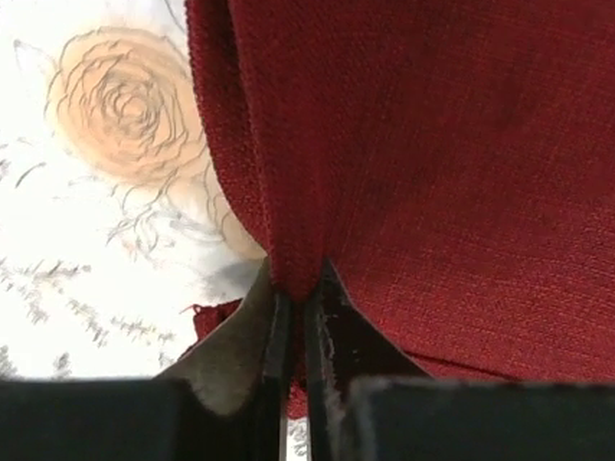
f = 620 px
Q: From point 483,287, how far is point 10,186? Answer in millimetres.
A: Approx. 118 millimetres
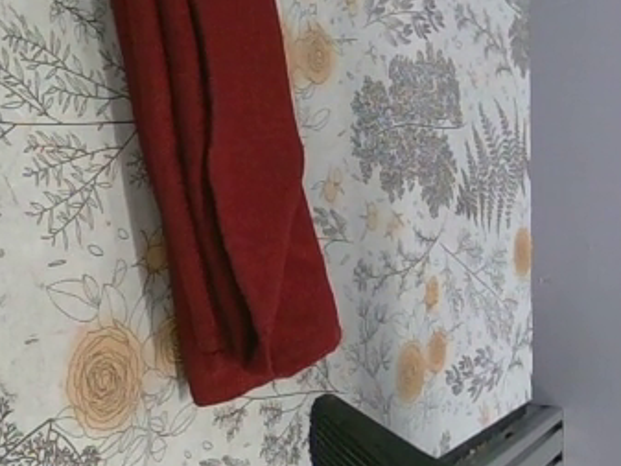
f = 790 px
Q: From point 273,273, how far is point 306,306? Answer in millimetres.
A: Approx. 37 millimetres
